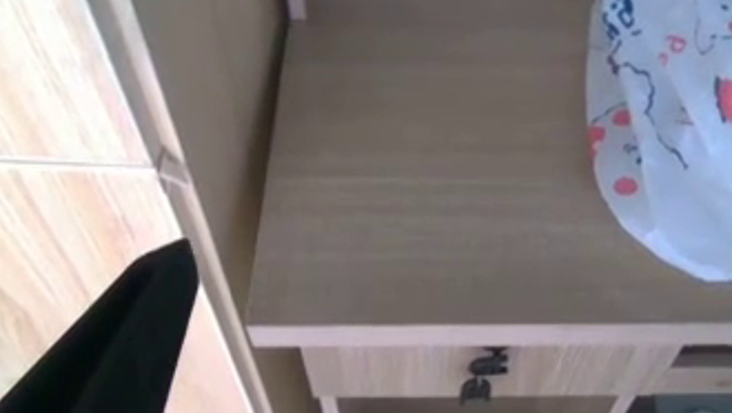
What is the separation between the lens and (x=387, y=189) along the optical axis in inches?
22.95

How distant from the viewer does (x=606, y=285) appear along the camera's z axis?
519 millimetres

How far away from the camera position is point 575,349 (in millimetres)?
557

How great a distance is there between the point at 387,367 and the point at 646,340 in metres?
0.193

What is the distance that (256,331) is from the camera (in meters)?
0.511

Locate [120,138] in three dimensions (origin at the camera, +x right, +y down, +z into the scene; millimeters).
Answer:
(-138, -36, 434)

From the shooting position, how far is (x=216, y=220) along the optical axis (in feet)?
1.752

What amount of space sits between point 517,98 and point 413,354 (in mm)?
245

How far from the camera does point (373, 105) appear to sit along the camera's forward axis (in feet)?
2.117

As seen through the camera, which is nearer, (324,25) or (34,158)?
(34,158)

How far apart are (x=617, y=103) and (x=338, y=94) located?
0.231m

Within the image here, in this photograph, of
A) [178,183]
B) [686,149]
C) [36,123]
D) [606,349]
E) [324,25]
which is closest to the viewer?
[36,123]

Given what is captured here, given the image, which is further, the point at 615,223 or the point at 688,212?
the point at 615,223

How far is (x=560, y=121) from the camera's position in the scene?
0.630 meters

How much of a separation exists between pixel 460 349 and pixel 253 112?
0.256 metres

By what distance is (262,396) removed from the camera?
2.295 ft

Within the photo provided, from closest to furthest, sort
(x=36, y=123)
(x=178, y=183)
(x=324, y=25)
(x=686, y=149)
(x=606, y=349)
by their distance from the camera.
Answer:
1. (x=36, y=123)
2. (x=178, y=183)
3. (x=686, y=149)
4. (x=606, y=349)
5. (x=324, y=25)

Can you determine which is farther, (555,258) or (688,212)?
(555,258)

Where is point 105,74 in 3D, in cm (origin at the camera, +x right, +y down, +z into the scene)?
(-13.3, -6.6, 39.7)

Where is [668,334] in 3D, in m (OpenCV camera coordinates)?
(0.209, 0.089, 0.503)

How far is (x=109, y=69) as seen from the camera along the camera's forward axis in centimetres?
39.4

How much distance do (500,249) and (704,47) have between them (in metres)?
0.189

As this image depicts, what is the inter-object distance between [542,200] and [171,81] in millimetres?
286
